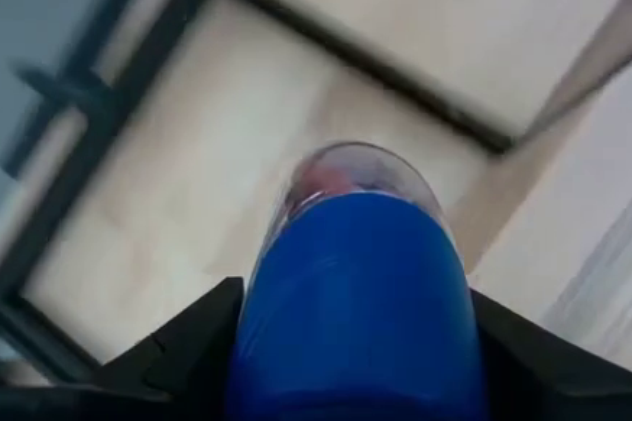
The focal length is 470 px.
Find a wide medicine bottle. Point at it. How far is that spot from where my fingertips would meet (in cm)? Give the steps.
Where the fingertips would meet: at (327, 297), depth ≈ 11.0 cm
Wide medicine bottle: at (355, 311), depth ≈ 7.1 cm
Forward = object depth - fingertip depth = 7.1 - 11.0 = -3.9 cm
Right of the fingertips ≈ 0.1 cm
Down from the fingertips ≈ -0.5 cm
Straight-line distance = √(forward² + right² + down²) = √((-3.9)² + 0.1² + (-0.5)²) = 3.9 cm
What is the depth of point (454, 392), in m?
0.065
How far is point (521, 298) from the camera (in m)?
0.261
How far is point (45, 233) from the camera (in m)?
0.319
